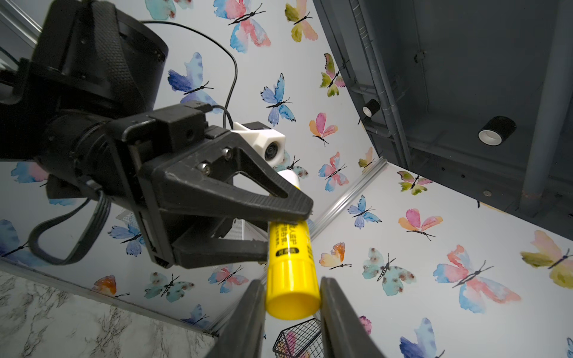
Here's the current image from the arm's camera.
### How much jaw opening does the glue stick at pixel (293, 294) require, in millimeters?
21 millimeters

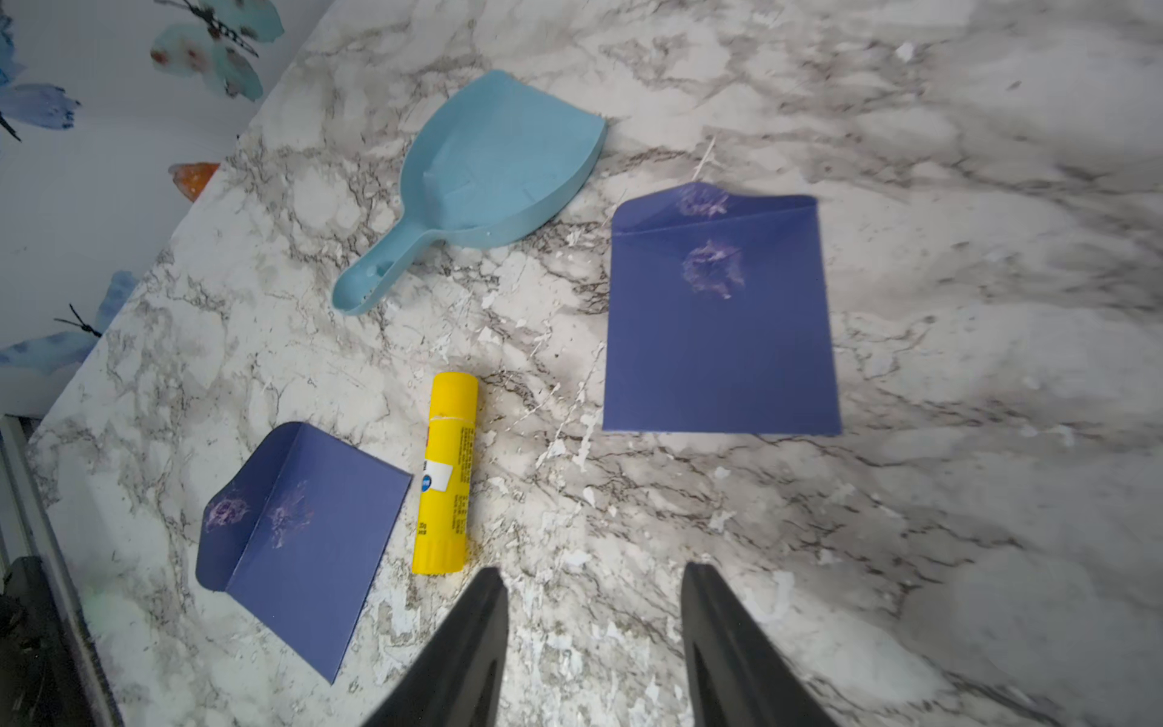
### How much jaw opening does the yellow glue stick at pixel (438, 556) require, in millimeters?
24 millimeters

